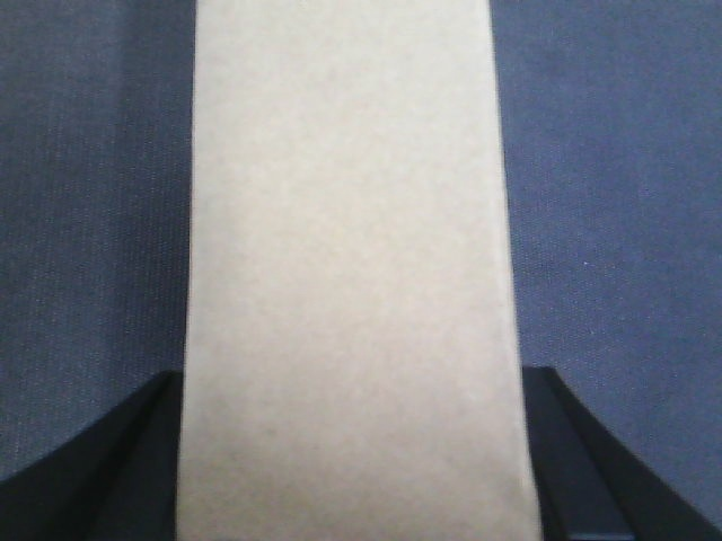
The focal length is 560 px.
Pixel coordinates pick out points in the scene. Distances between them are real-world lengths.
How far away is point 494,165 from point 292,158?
3.2 cm

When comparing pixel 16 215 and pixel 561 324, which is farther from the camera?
pixel 561 324

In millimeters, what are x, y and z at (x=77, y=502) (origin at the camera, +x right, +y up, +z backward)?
(-33, -30, -67)

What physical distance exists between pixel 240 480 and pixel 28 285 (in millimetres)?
230

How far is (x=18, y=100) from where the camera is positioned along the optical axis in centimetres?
27.8

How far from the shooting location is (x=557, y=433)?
85 mm

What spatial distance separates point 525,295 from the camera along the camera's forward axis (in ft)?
1.021

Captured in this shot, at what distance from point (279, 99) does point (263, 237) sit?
24mm

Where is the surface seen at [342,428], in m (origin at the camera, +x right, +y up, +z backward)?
(-0.001, -0.025, -0.079)

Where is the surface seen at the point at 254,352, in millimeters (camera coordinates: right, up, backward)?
(-14, -15, -82)

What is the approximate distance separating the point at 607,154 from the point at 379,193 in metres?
0.297

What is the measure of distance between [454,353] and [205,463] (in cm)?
3.9

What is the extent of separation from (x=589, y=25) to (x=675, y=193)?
0.118 m

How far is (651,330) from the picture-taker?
32.3 centimetres

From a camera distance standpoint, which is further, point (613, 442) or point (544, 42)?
point (544, 42)

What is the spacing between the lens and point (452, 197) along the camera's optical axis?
3.43 inches

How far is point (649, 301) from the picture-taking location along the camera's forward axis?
32.6cm

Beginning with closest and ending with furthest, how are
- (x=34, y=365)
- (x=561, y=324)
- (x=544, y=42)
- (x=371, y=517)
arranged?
(x=371, y=517), (x=34, y=365), (x=561, y=324), (x=544, y=42)

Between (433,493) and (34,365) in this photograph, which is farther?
(34,365)

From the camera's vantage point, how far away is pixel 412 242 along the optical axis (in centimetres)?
8.5

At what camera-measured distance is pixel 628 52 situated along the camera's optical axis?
1.171ft

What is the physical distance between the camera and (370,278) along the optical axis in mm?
84

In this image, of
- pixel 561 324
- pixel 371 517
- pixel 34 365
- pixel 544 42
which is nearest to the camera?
pixel 371 517
